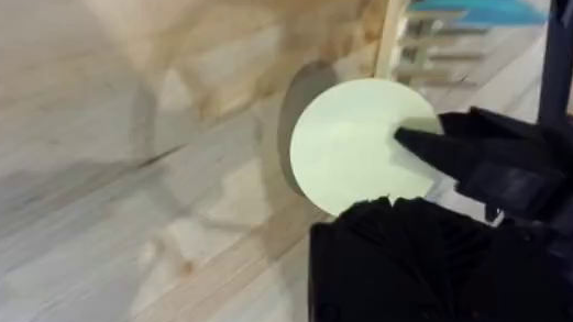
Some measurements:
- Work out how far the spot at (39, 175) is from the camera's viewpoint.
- 21.1 cm
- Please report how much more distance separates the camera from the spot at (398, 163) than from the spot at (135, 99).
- 5.8 cm
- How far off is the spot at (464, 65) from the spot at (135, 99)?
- 42.7 cm
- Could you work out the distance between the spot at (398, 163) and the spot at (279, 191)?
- 9.9 cm
